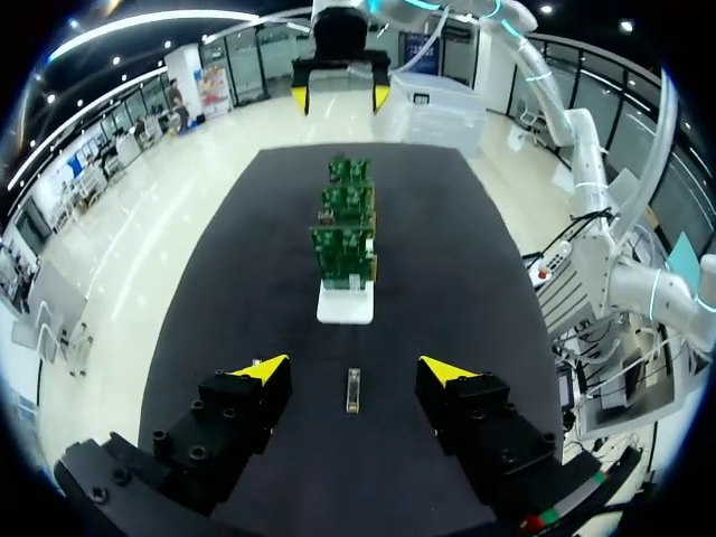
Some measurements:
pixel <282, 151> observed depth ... 68 cm
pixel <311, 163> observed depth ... 61 cm
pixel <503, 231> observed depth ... 45 cm
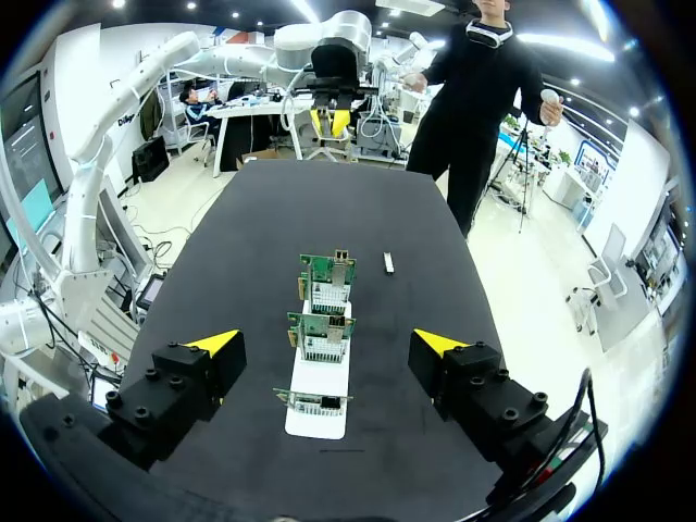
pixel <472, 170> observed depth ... 82 cm
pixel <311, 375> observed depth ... 29 cm
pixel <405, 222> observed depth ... 55 cm
